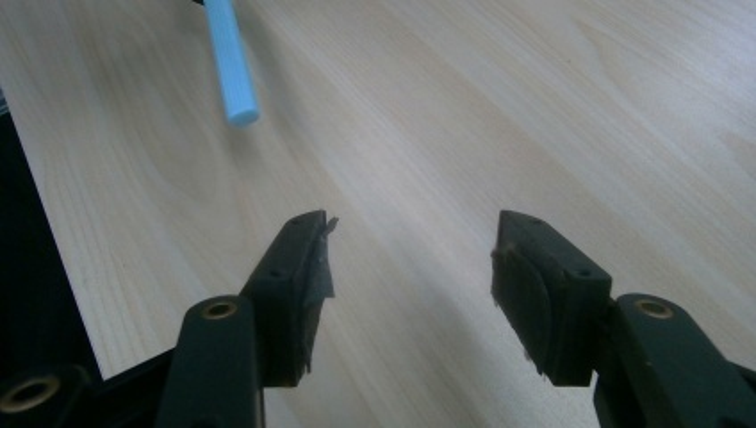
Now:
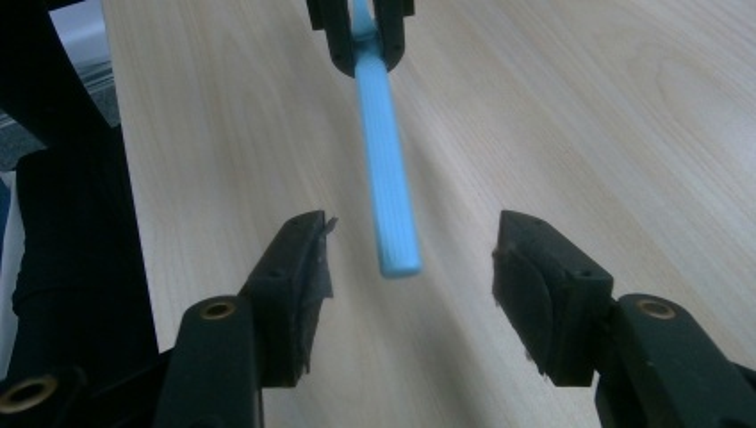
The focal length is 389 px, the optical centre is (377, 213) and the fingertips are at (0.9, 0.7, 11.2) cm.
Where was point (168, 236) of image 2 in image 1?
[58, 165]
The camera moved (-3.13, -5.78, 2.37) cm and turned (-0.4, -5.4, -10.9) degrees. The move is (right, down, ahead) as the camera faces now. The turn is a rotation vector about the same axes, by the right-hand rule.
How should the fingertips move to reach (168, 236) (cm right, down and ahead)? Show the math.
Match in image 1: (58, 165)
Lens distortion: small
Corrected for the turn = (58, 165) rotated by (0.4, 5.4, 10.9) degrees = (128, 113)
Disparity in y = 113 - 236 = -123 px
Pixels from centre = 113 - 213 = -100 px
Depth = (focal length · move down - pixels from centre · move ahead) / disparity = (389 · (-5.78) - (-100) · 2.37) / (-123) = (-2248.42 - (-237)) / (-123) = -2011.42 / (-123) = 16.4 cm
Right of the camera = (x - centre x) · depth / focal length = (168 - 377) · 16.4 / 389 = -8.8 cm
Down from the camera = (y - centre y) · depth / focal length = (236 - 213) · 16.4 / 389 = 1.0 cm
Offset = (right, down, depth) - fingertips = (-8.8, 1.0, 16.4) - (0.9, 0.7, 11.2) = (-9.7, 0.3, 5.2) cm
Between the fingers? no
